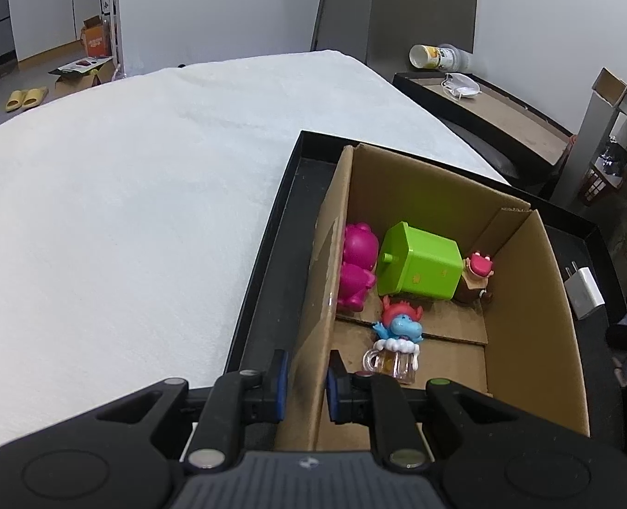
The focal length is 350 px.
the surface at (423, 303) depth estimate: 10.4 in
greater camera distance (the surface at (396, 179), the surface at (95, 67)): the surface at (95, 67)
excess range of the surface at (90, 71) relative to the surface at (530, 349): 34.4 in
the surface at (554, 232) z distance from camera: 14.8 in
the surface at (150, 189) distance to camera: 12.5 in
